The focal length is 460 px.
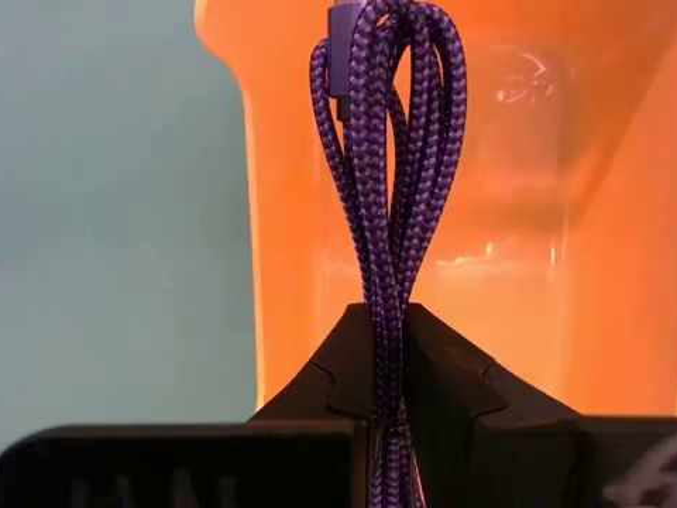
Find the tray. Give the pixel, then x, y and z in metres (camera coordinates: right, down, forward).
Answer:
(566, 212), at (0.098, -0.018, 0.194)

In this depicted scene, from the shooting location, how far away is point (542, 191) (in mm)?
196

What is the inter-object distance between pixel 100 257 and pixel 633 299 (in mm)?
260

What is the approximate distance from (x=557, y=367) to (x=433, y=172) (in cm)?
16.0

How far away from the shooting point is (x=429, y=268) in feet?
0.70

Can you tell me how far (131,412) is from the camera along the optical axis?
27.8cm

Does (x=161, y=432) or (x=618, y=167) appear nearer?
(x=161, y=432)

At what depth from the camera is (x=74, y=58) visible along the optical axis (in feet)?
0.78

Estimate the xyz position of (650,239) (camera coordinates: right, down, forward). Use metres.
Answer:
(0.102, -0.005, 0.146)

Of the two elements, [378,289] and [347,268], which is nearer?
[378,289]

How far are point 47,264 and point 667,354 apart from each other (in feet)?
0.99

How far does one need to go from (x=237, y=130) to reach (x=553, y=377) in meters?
0.19

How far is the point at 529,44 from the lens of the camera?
0.601 feet

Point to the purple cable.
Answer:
(387,155)

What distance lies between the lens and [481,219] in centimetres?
20.5

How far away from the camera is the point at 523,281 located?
20.6 cm

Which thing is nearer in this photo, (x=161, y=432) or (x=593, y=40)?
(x=161, y=432)

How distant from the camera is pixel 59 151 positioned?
0.25 m

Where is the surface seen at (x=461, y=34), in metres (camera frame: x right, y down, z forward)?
(0.051, -0.090, 0.184)
